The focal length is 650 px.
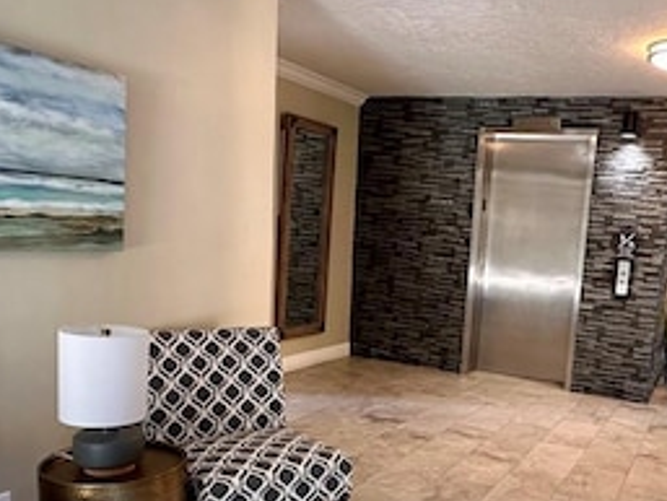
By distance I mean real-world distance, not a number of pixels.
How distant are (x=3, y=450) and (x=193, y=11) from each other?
1.82m

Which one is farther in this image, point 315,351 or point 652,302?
point 315,351

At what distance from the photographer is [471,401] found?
16.4 feet

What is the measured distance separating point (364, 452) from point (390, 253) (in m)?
2.81

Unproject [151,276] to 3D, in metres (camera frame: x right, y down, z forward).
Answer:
(-0.69, 0.14, 2.89)

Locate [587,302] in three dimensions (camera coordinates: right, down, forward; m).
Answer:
(2.23, 0.46, 5.32)

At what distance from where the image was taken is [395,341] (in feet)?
20.6

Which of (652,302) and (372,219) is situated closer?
(652,302)

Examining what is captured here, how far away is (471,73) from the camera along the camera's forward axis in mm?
4993

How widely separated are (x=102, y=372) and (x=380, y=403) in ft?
10.0

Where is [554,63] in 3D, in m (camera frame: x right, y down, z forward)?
(1.53, -1.23, 4.41)

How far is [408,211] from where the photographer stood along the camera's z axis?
618 centimetres

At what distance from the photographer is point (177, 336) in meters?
2.81

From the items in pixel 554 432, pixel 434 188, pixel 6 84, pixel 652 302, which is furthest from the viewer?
pixel 434 188

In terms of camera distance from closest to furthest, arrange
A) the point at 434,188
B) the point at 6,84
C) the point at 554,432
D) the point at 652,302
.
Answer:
the point at 6,84
the point at 554,432
the point at 652,302
the point at 434,188

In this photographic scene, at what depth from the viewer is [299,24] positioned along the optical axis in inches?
170

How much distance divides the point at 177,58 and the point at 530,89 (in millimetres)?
3260

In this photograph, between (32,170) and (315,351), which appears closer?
(32,170)

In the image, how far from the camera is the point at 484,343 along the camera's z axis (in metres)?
6.01

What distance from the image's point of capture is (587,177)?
534 cm

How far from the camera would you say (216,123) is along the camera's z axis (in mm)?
3154

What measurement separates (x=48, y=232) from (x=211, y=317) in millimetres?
912

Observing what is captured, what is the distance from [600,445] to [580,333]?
1557 millimetres
